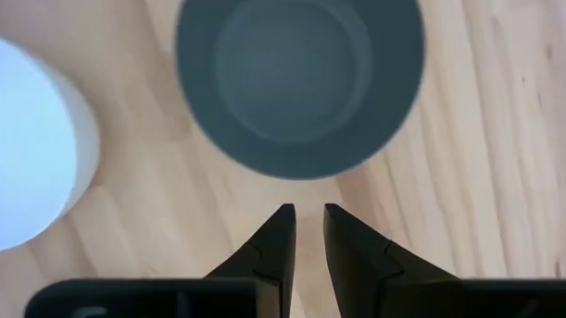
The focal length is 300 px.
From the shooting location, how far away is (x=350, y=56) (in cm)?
25.2

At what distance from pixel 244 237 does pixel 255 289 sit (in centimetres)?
26.1

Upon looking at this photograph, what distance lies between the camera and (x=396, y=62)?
221mm

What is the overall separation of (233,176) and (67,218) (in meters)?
0.162

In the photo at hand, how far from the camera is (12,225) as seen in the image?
0.225 m

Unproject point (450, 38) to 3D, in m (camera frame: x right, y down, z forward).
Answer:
(0.148, -0.106, 0.263)

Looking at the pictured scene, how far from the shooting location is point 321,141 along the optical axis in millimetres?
249

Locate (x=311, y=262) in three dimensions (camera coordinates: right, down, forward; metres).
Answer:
(0.028, 0.102, 0.292)

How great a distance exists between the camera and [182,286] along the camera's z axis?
0.035 meters

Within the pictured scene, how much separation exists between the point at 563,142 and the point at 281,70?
27.7cm

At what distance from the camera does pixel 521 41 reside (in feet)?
0.872

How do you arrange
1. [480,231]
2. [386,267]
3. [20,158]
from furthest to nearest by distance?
[480,231], [20,158], [386,267]

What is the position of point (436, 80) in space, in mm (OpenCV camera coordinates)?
(138, -70, 268)

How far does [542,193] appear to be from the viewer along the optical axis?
0.289 metres

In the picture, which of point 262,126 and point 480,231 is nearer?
point 262,126

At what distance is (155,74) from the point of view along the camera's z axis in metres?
0.261

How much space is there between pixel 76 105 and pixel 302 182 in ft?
0.622

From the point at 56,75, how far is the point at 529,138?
40.5 cm

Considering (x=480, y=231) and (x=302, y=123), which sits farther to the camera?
(x=480, y=231)

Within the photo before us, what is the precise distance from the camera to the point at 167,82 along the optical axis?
263 mm

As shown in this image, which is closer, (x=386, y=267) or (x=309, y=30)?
(x=386, y=267)

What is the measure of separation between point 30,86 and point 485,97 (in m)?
0.366

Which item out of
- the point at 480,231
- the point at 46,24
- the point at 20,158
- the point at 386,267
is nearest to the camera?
the point at 386,267
